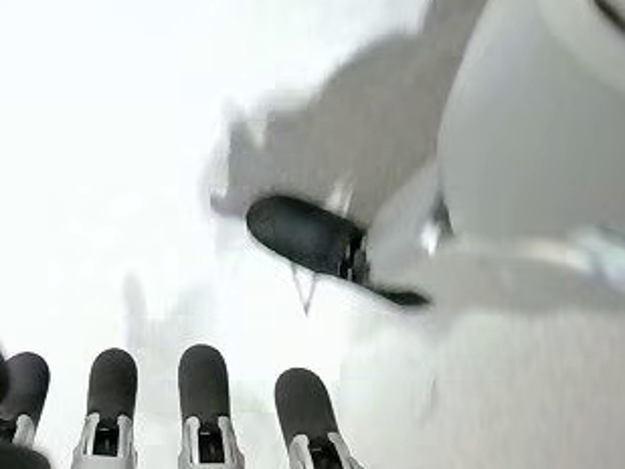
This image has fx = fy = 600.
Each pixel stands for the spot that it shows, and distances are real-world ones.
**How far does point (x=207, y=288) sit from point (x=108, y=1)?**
About 0.307 m apart.

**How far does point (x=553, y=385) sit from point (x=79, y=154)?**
About 0.517 m apart.

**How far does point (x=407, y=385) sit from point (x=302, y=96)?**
About 0.308 m apart.

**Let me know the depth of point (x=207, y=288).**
It's roughly 0.622 m from the lens.

